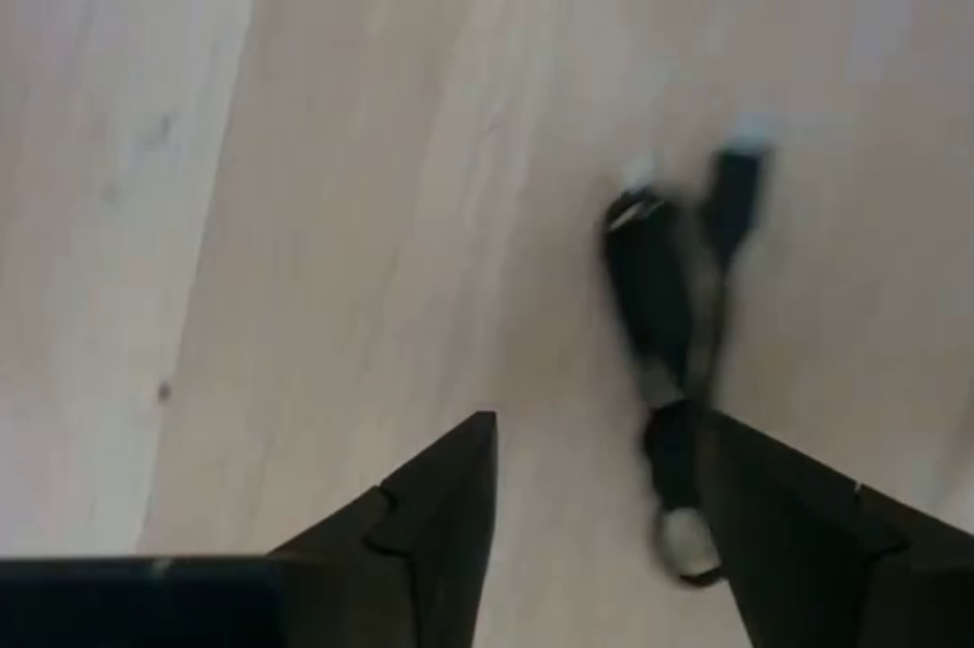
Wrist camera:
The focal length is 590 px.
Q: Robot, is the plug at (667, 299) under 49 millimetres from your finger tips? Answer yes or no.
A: Yes
